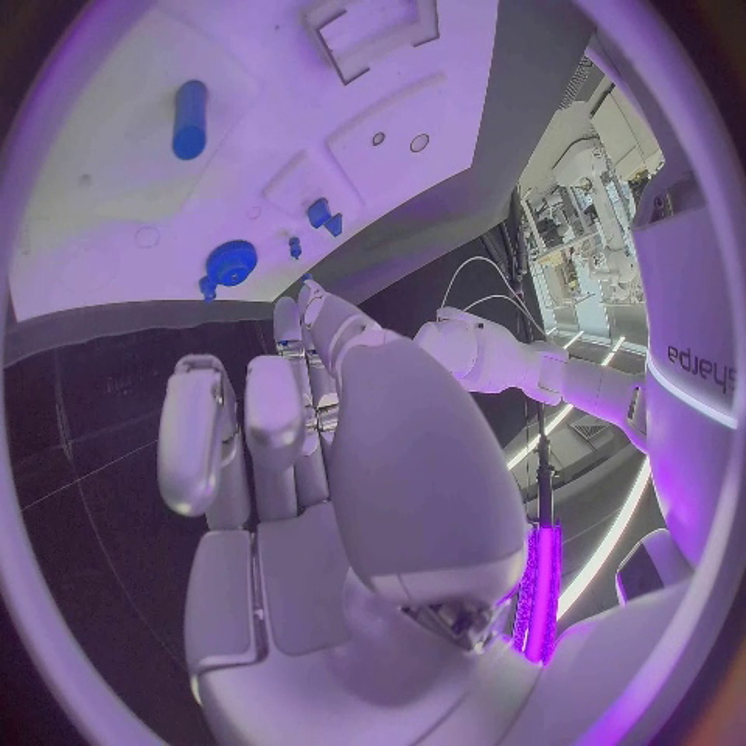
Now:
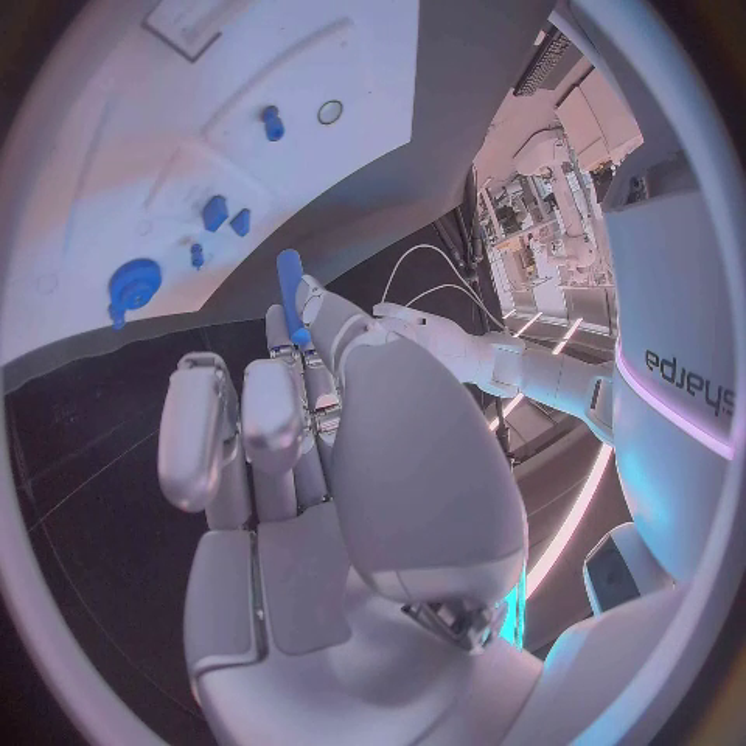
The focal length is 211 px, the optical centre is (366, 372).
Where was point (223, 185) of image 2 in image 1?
[328, 190]
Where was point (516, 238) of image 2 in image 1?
[558, 252]
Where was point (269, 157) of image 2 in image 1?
[369, 173]
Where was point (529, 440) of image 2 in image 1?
[566, 465]
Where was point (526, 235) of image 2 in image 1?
[567, 249]
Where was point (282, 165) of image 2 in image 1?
[376, 180]
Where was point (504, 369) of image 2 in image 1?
[549, 375]
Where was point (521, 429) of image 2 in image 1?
[559, 454]
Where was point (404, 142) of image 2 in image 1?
[466, 167]
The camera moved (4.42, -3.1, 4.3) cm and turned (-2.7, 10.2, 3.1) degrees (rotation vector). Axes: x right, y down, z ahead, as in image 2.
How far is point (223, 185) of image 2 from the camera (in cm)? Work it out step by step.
In image 1: (328, 190)
Lens distortion: too large to triangulate
Depth by eye ~ 12.9 cm
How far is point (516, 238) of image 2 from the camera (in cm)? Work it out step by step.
In image 1: (558, 252)
Lens distortion: too large to triangulate
Depth by eye ~ 243.3 cm
